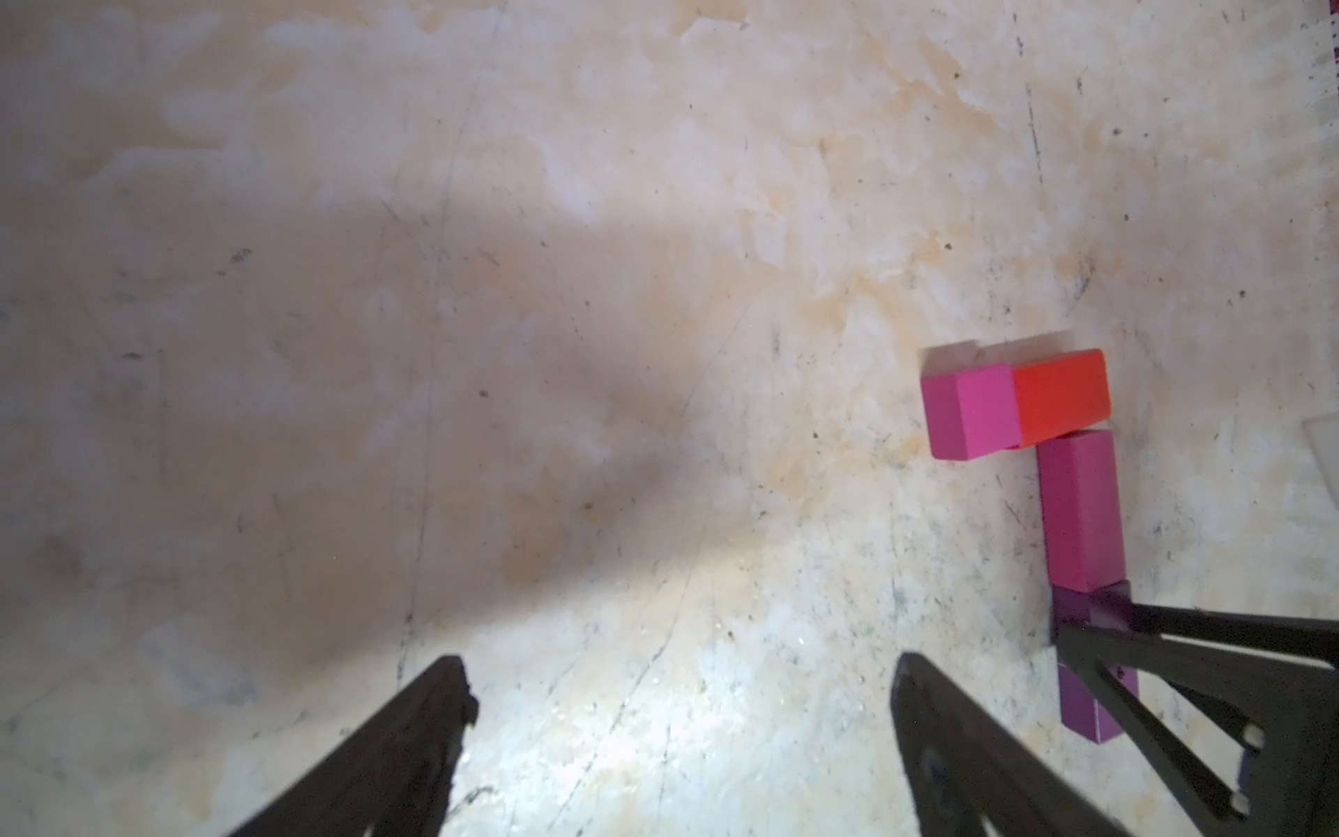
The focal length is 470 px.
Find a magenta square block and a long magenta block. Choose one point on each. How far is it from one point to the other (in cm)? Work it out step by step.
Magenta square block: pixel (973, 425), depth ≈ 16.9 cm
Long magenta block: pixel (1076, 460), depth ≈ 19.2 cm
Difference across the image ≈ 5.8 cm
Depth difference = 19.2 - 16.9 = 2.3 cm
Distance = √(difference across the image² + depth difference²) = √(5.8² + 2.3²) = 6.2 cm
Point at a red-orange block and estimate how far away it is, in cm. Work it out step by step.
Position in the image: (1062, 390)
Edges: (1052, 357), (1067, 432)
Size in the image = √((1067 - 1052)² + (432 - 357)²) = 76 px
Physical size ≈ 2.9 cm
Distance from the camera = focal length · physical size / size in the image = 470 · 2.9 / 76 = 17.9 cm
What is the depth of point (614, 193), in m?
0.138
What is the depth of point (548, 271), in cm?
13.0
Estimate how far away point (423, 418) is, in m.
0.118
